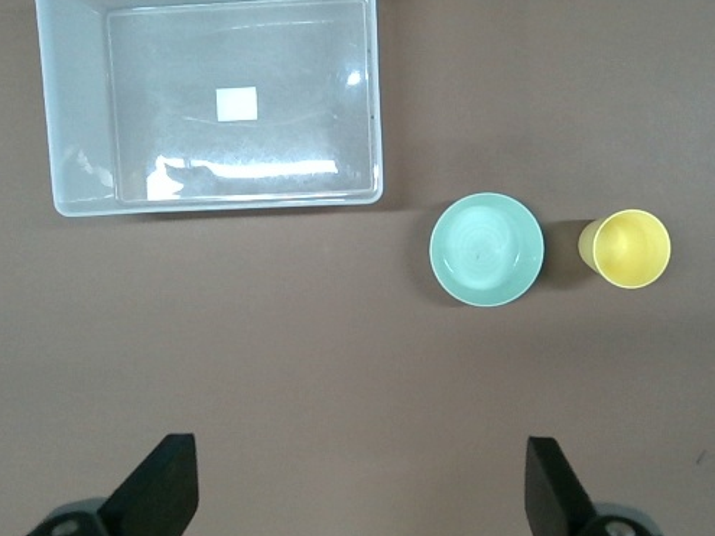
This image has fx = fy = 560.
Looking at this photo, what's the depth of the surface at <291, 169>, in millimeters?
634 mm
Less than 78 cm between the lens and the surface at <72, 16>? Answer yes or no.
yes
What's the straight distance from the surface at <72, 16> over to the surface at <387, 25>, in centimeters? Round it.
33 cm
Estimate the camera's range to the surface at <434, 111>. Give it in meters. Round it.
0.61 m
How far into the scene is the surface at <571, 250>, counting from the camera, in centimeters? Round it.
61 cm
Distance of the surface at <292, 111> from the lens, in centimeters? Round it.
63 cm
